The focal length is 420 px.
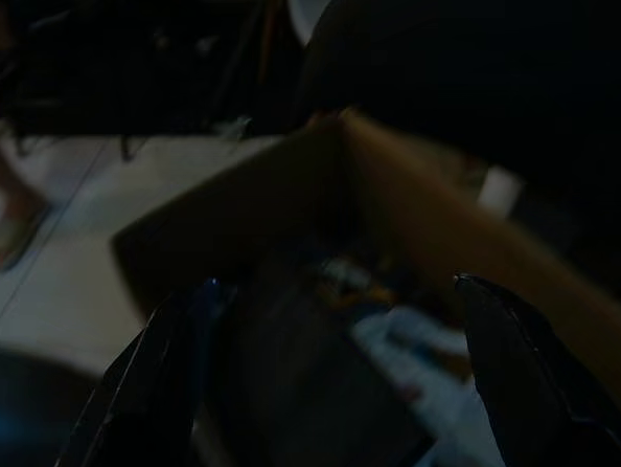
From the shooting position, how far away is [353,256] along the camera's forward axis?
0.53 metres

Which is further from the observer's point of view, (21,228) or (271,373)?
(21,228)

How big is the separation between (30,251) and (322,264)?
3.096ft

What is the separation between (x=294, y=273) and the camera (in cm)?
36.8

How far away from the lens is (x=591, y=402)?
0.227 ft

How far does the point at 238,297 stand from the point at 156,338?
0.32 metres

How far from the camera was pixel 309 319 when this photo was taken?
0.33 metres

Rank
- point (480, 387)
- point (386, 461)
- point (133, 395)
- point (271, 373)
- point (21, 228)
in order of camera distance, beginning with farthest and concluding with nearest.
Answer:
point (21, 228) → point (271, 373) → point (386, 461) → point (480, 387) → point (133, 395)

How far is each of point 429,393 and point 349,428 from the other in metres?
0.10

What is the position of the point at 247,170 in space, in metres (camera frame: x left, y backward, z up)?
(0.068, -0.452, 0.068)

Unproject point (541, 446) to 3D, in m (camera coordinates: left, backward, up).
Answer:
(-0.038, -0.071, -0.035)

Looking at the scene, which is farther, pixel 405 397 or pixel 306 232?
pixel 306 232

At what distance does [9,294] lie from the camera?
3.378ft

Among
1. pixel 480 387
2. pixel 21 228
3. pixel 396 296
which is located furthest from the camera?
pixel 21 228

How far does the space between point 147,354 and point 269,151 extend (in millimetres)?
392

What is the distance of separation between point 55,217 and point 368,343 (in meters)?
1.11

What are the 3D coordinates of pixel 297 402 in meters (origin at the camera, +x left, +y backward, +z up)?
(0.010, -0.301, -0.119)

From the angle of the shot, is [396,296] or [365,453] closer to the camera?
[365,453]

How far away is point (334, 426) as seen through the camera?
10.77 inches

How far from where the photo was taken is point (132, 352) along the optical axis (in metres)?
0.08

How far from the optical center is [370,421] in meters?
0.26

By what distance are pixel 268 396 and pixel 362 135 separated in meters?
0.27

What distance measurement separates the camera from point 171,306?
0.300ft
